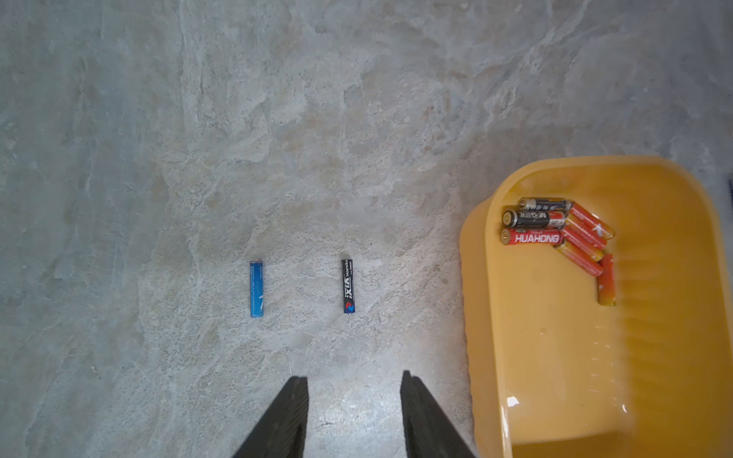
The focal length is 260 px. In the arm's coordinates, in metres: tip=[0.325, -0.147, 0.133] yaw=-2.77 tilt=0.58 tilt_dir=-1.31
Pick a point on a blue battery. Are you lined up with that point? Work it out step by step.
Blue battery: pixel (256, 289)
Going straight down, the gripper lands at: (347, 317)
Error right in the picture ~ -0.073 m
Error up in the picture ~ 0.023 m
Picture right, in the arm's axes = (cos(yaw), sin(yaw)) = (cos(-2.77), sin(-2.77)) = (-0.932, -0.363)
Picture up, in the arm's axes = (-sin(yaw), cos(yaw)) = (0.363, -0.932)
Move = error right * picture right + error up * picture up = -0.073 * (-0.932, -0.363) + 0.023 * (0.363, -0.932) = (0.076, 0.005) m
Goal = tip + move = (0.325, -0.147) + (0.076, 0.005) = (0.401, -0.142) m
Length of the move = sqrt(0.076**2 + 0.005**2) = 0.076 m
Lined up (within 0.02 m)? 0.076 >= 0.02, so no
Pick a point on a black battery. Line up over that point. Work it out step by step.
Black battery: pixel (347, 286)
Going straight down, the gripper lands at: (347, 317)
Error right in the picture ~ 0.000 m
Error up in the picture ~ 0.025 m
Picture right, in the arm's axes = (cos(yaw), sin(yaw)) = (cos(-2.77), sin(-2.77)) = (-0.932, -0.363)
Picture up, in the arm's axes = (-sin(yaw), cos(yaw)) = (0.363, -0.932)
Move = error right * picture right + error up * picture up = 0.000 * (-0.932, -0.363) + 0.025 * (0.363, -0.932) = (0.009, -0.023) m
Goal = tip + move = (0.325, -0.147) + (0.009, -0.023) = (0.334, -0.170) m
Length of the move = sqrt(0.009**2 + (-0.023)**2) = 0.025 m
Lined up already (within 0.02 m)? 0.025 >= 0.02, so no
